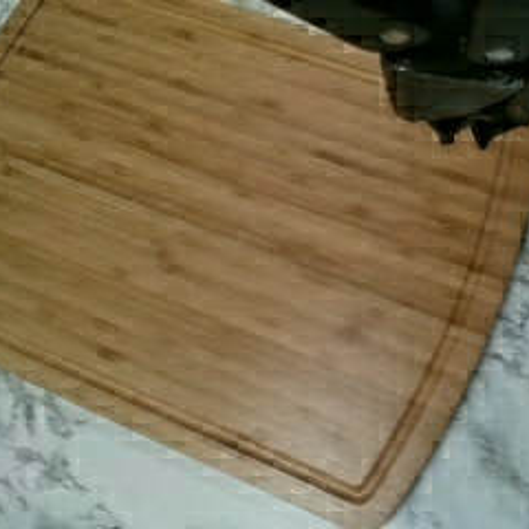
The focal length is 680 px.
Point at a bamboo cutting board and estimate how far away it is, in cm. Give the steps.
Position in the image: (199, 241)
Endpoints: (127, 424), (306, 33)
Span in the image = sqrt((306 - 127)**2 + (424 - 33)**2) = 430 px
Physical span ~ 29.1 cm
Depth = focal length * physical span / span in the image = 680 * 29.1 / 430 = 46.0 cm
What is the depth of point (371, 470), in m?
0.41
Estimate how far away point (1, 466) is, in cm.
45.7
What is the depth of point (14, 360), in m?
0.45
